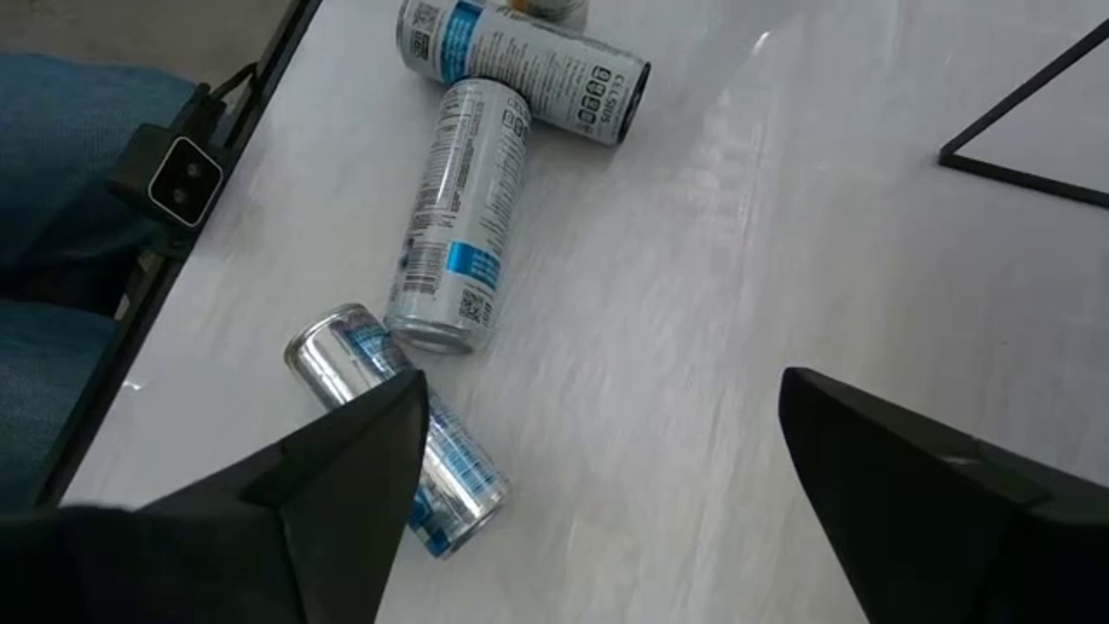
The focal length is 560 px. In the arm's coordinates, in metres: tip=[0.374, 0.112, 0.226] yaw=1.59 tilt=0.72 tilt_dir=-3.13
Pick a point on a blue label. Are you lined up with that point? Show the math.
Blue label: pixel (472, 262)
Going straight down, the gripper lands at: (561, 482)
Offset right in the picture ≈ -0.049 m
Offset up in the picture ≈ 0.110 m
Picture right, in the arm's axes = (cos(yaw), sin(yaw)) = (cos(1.59), sin(1.59)) = (-0.019, 1.000)
Picture up, in the arm's axes = (-sin(yaw), cos(yaw)) = (-1.000, -0.019)
Move = offset right × picture right + offset up × picture up = -0.049 × (-0.019, 1.000) + 0.110 × (-1.000, -0.019) = (-0.109, -0.051) m
Goal = tip + move = (0.374, 0.112) + (-0.109, -0.051) = (0.265, 0.061) m
Length of the move = √((-0.109)² + (-0.051)²) = 0.120 m
Lined up (within 0.02 m)? 0.120 ≥ 0.02, so no
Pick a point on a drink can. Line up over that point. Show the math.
Drink can: pixel (441, 314)
Going straight down, the gripper lands at: (561, 482)
Offset right in the picture ≈ -0.063 m
Offset up in the picture ≈ 0.080 m
Picture right, in the arm's axes = (cos(yaw), sin(yaw)) = (cos(1.59), sin(1.59)) = (-0.019, 1.000)
Picture up, in the arm's axes = (-sin(yaw), cos(yaw)) = (-1.000, -0.019)
Move = offset right × picture right + offset up × picture up = -0.063 × (-0.019, 1.000) + 0.080 × (-1.000, -0.019) = (-0.079, -0.065) m
Goal = tip + move = (0.374, 0.112) + (-0.079, -0.065) = (0.295, 0.047) m
Length of the move = √((-0.079)² + (-0.065)²) = 0.102 m
Lined up already (within 0.02 m)? 0.102 ≥ 0.02, so no
